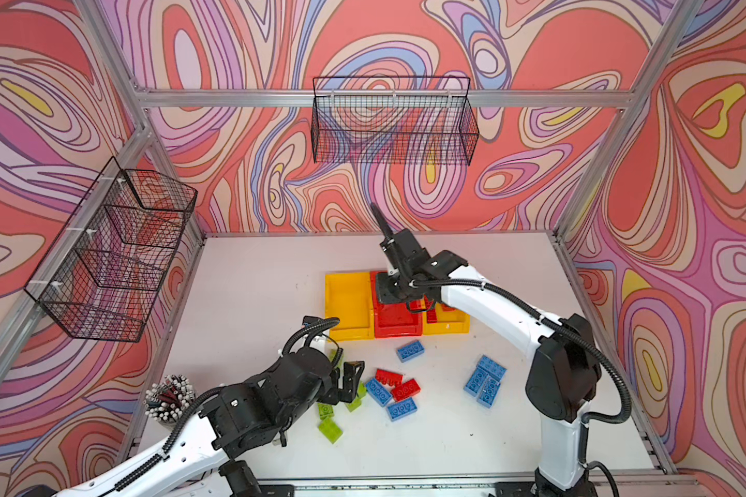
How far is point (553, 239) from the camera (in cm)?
126.9
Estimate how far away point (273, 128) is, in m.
1.015
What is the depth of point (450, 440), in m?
0.832
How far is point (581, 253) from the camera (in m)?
1.189
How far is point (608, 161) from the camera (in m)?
1.059
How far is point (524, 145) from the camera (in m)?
1.063
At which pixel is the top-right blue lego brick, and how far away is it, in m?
(488, 366), 0.926 m
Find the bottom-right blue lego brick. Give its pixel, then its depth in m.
(488, 394), 0.883 m
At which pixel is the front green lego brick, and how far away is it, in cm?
(333, 432), 82.6 cm
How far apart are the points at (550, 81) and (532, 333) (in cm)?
72.9
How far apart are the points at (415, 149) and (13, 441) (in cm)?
104.1
